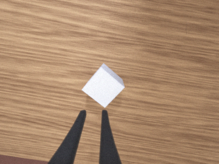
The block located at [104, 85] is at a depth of 15 centimetres.
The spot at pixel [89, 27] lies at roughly 16 centimetres from the camera.
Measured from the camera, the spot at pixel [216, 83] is 18 centimetres away.
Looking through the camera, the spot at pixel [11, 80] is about 19 centimetres away.
